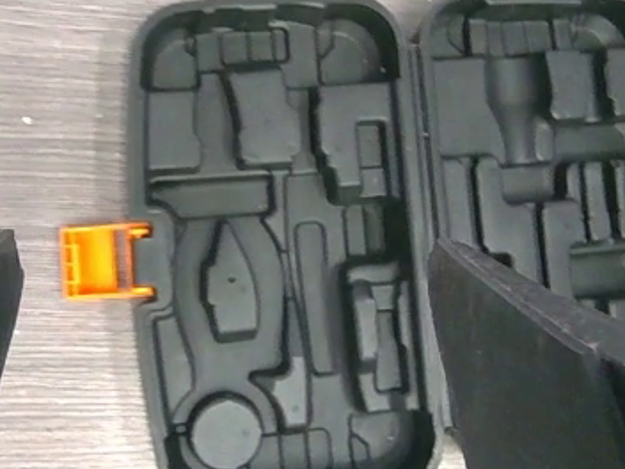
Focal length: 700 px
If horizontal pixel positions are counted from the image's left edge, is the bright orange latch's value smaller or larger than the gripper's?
Smaller.
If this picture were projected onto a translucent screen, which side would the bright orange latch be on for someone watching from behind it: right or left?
Right.
